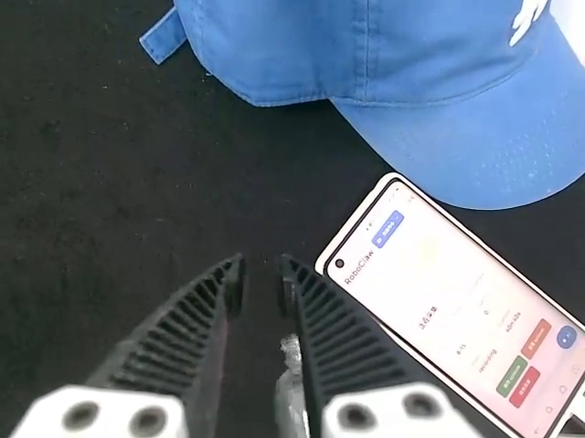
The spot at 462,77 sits 203 millimetres from the camera.
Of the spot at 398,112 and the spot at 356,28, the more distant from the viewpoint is the spot at 398,112.
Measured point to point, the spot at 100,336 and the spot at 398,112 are 202 millimetres apart.
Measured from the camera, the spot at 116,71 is 241 millimetres away.
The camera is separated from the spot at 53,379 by 214 millimetres.
